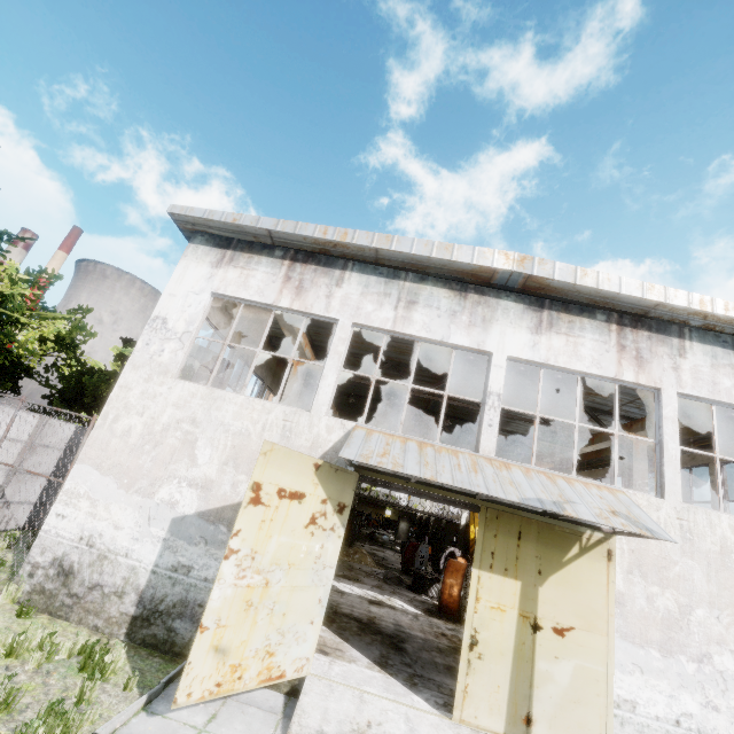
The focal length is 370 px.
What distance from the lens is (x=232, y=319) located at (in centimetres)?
1382

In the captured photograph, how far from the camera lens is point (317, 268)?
1044cm

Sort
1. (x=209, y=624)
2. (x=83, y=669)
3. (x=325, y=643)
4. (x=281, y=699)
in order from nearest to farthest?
(x=209, y=624)
(x=83, y=669)
(x=281, y=699)
(x=325, y=643)

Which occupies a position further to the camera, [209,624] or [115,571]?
[115,571]

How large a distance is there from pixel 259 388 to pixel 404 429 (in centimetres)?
1527

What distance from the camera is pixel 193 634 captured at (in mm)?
7383

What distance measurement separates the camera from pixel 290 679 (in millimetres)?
6723

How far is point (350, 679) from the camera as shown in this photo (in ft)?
24.2

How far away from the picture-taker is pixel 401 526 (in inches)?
1018

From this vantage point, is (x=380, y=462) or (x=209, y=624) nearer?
(x=209, y=624)

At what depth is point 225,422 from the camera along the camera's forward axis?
29.2ft

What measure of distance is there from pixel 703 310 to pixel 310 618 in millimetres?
11424

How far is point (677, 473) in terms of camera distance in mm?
8266

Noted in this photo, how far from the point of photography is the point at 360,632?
1021 cm

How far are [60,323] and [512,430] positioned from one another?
23.1 meters

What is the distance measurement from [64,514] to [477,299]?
11.2m

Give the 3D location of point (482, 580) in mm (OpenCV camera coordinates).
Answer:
(2384, 4423, 7590)

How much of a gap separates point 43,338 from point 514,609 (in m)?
17.8

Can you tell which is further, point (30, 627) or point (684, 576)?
point (684, 576)

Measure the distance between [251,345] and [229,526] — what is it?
366 inches

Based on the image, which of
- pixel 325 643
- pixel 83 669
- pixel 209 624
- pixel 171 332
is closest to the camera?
pixel 209 624

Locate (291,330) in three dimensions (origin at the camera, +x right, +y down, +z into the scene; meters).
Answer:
(-2.44, -1.17, 11.92)

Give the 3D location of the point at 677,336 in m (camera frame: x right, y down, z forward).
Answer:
(7.98, -0.78, 9.45)
